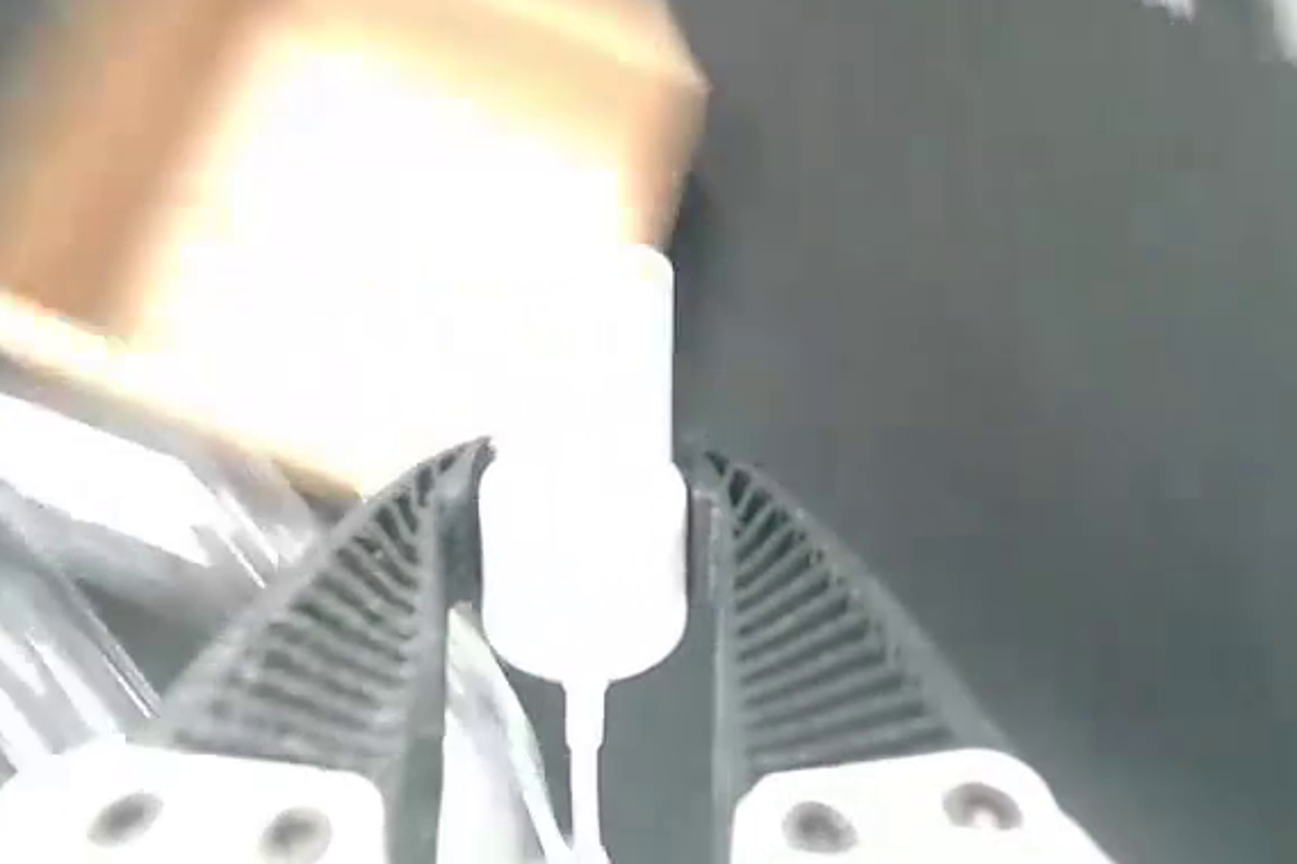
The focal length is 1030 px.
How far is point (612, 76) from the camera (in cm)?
30.9
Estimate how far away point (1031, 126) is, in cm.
36.8
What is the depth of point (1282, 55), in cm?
39.0
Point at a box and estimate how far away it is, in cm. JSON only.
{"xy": [333, 226], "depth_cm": 32.6}
